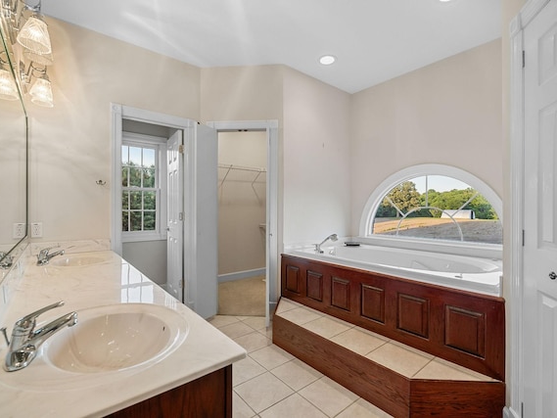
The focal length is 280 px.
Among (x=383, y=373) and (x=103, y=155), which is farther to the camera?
(x=103, y=155)

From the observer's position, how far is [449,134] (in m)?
2.78

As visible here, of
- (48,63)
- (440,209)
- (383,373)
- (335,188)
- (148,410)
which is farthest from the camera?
(335,188)

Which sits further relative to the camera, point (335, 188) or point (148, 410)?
point (335, 188)

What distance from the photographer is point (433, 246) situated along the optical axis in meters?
2.89

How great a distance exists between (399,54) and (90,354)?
3.26 meters

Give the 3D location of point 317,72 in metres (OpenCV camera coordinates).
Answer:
(0.45, -1.54, 3.17)

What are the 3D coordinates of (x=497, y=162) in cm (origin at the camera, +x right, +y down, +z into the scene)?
(199, -43, 246)

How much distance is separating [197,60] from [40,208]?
1.95 metres

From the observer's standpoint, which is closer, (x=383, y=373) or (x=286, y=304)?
(x=383, y=373)

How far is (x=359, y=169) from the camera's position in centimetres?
364

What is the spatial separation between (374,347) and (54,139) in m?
2.88

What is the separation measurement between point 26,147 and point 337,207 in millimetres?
2969

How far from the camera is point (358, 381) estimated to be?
72.5 inches

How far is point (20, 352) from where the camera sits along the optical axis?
73 cm

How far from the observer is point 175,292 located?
10.3 ft

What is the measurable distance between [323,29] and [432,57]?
122 cm

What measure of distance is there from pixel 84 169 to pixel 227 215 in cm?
239

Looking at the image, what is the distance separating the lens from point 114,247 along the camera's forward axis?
8.37 feet

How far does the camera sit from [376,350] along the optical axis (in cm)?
188

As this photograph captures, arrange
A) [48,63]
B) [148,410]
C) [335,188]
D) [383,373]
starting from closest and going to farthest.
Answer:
1. [148,410]
2. [383,373]
3. [48,63]
4. [335,188]

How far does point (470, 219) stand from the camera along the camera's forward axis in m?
2.75

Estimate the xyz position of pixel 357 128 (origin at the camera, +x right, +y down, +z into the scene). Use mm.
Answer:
(1049, -1054, 3650)
